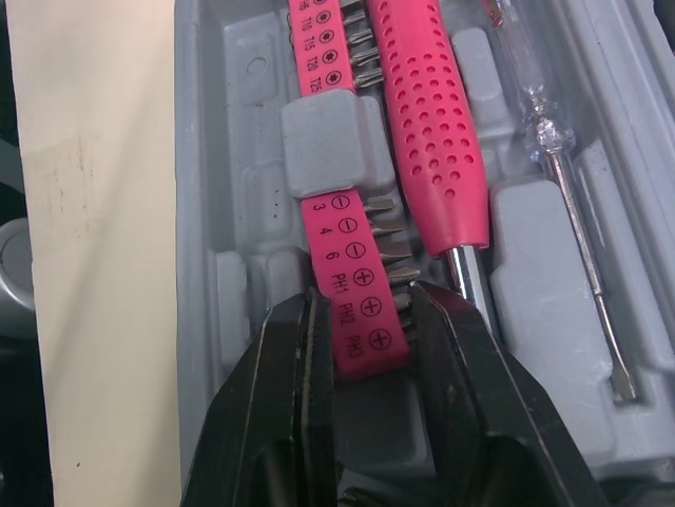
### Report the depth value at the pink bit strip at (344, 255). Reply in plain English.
Looking through the camera, the pink bit strip at (344, 255) is about 106 millimeters away.

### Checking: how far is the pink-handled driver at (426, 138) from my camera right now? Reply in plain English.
In this image, the depth of the pink-handled driver at (426, 138) is roughly 106 millimeters.

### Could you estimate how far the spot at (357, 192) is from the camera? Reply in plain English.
Relative to the camera, the spot at (357, 192) sits at a depth of 110 millimeters.

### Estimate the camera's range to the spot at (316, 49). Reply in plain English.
The distance between the lens and the spot at (316, 49) is 124 millimeters.

